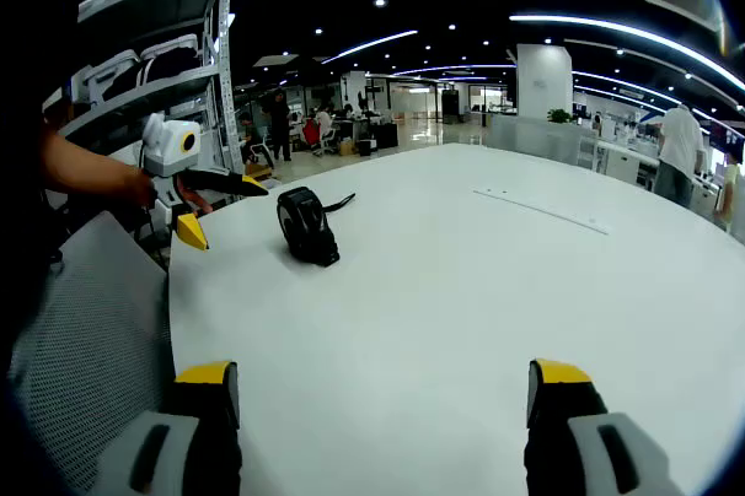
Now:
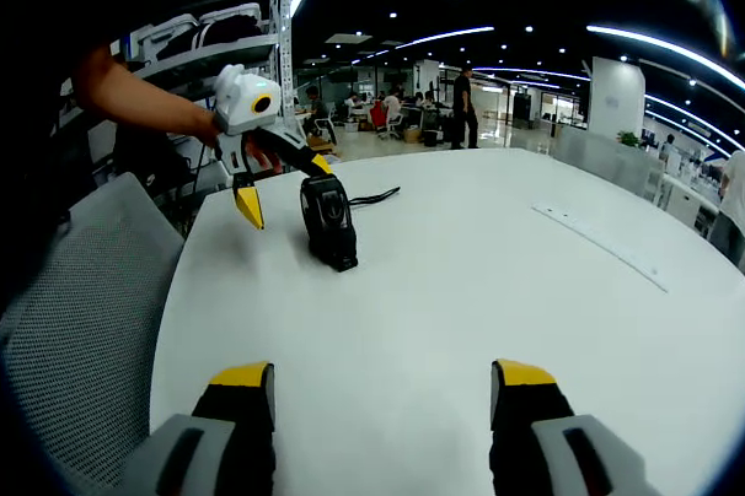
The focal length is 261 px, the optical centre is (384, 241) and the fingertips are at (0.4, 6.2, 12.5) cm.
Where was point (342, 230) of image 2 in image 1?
[321, 232]
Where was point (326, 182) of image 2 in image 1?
[302, 193]
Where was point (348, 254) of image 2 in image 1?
[332, 250]
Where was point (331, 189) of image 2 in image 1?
[308, 198]
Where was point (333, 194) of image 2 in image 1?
[311, 202]
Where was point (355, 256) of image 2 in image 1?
[337, 251]
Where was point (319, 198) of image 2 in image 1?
[299, 207]
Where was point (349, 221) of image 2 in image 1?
[326, 224]
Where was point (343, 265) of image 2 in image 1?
[330, 260]
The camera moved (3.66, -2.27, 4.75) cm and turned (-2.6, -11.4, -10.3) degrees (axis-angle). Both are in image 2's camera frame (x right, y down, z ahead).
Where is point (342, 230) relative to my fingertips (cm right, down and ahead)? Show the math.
In image 1: (321, 232)
Lens distortion: small
Corrected for the turn = (321, 232) rotated by (2.6, 11.4, 10.3) degrees = (377, 214)
Parallax in x = 377 - 342 = 35 px
Pixels from centre = 377 - 384 = -7 px
Depth = (focal length * move right - pixels from centre * move ahead) / parallax = (261 * 3.66 - (-7) * 4.75) / 35 = (955.26 - (-33.25)) / 35 = 988.51 / 35 = 28.2 cm
Right of the camera = (x - centre x) * depth / focal length = (342 - 384) * 28.2 / 261 = -4.5 cm
Down from the camera = (y - centre y) * depth / focal length = (230 - 241) * 28.2 / 261 = -1.2 cm
From the fingertips = (right, down, depth) - fingertips = (-4.5, -1.2, 28.2) - (0.4, 6.2, 12.5) = (-4.9, -7.4, 15.7) cm
Between the fingers? no
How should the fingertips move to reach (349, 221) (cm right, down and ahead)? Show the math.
In image 1: (326, 224)
Lens distortion: small
Corrected for the turn = (326, 224) rotated by (2.6, 11.4, 10.3) degrees = (383, 207)
Parallax in x = 383 - 349 = 34 px
Pixels from centre = 383 - 384 = -1 px
Depth = (focal length * move right - pixels from centre * move ahead) / parallax = (261 * 3.66 - (-1) * 4.75) / 34 = (955.26 - (-4.75)) / 34 = 960.01 / 34 = 28.2 cm
Right of the camera = (x - centre x) * depth / focal length = (349 - 384) * 28.2 / 261 = -3.8 cm
Down from the camera = (y - centre y) * depth / focal length = (221 - 241) * 28.2 / 261 = -2.2 cm
From the fingertips = (right, down, depth) - fingertips = (-3.8, -2.2, 28.2) - (0.4, 6.2, 12.5) = (-4.2, -8.4, 15.7) cm
Between the fingers? no
